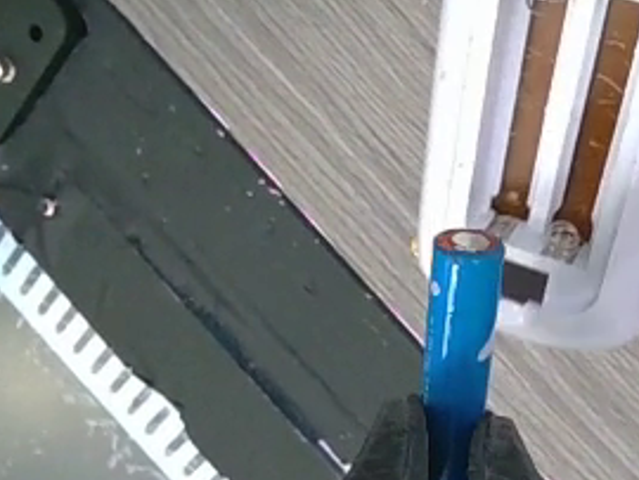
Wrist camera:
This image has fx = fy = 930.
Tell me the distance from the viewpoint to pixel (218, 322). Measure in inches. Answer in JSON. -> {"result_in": 14.1}
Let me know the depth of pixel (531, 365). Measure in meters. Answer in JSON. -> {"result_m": 0.302}
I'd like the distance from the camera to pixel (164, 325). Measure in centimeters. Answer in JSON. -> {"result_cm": 36.8}
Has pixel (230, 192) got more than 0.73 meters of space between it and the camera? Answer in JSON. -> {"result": false}
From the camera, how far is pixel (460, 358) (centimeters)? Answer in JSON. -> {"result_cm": 13.4}
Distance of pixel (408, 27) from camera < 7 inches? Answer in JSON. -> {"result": false}
